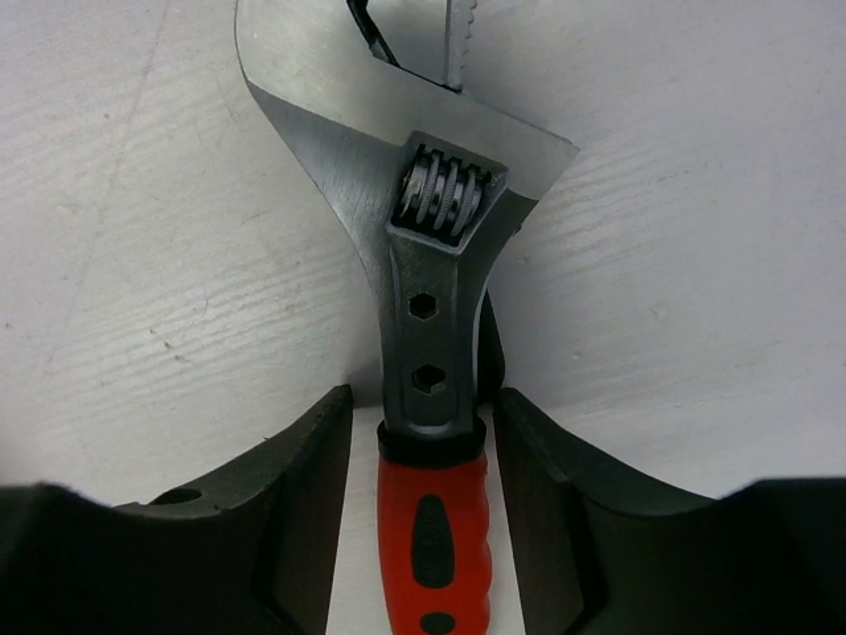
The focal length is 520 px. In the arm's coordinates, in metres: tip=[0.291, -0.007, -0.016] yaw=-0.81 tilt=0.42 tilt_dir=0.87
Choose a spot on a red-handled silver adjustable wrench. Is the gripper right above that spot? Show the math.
Red-handled silver adjustable wrench: pixel (426, 283)
Spot straight below the gripper: (422, 402)
Gap right in the image ≈ 0.002 m
Gap up in the image ≈ 0.043 m
Image right, in the arm's axes = (cos(yaw), sin(yaw)) = (cos(-0.81), sin(-0.81)) = (0.689, -0.724)
Image up, in the arm's axes = (-sin(yaw), cos(yaw)) = (0.724, 0.689)
Move = gap right * image right + gap up * image up = 0.002 * (0.689, -0.724) + 0.043 * (0.724, 0.689) = (0.033, 0.028) m
Goal = tip + move = (0.291, -0.007) + (0.033, 0.028) = (0.324, 0.021) m
Length of the move = sqrt(0.033^2 + 0.028^2) = 0.043 m
Lined up (within 0.02 m)? 0.043 >= 0.02, so no
